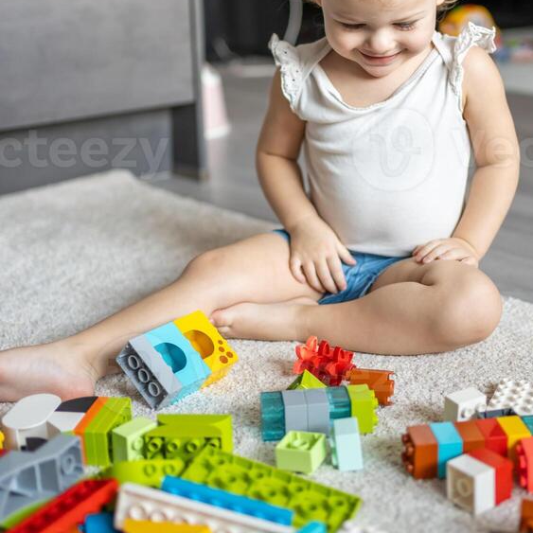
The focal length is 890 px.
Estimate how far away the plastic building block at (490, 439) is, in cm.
70.7
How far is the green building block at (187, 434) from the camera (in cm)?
71.8
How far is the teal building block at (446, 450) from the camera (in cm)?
70.0
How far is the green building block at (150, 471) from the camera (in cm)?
66.6
